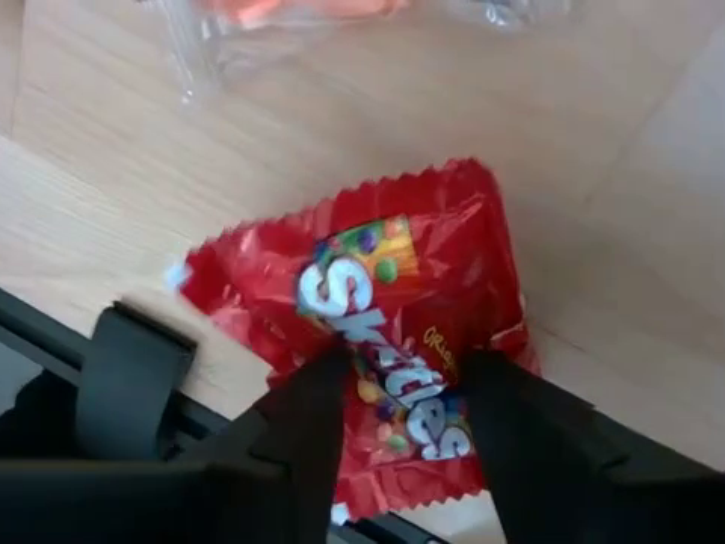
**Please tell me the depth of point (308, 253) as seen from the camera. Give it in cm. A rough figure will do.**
About 10 cm.

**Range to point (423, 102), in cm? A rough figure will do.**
About 11 cm.

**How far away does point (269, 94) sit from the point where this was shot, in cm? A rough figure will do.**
About 12 cm.

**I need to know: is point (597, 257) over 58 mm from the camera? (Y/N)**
Y.

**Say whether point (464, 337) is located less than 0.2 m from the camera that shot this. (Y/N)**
Y.

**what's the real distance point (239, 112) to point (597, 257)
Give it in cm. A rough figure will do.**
About 9 cm.

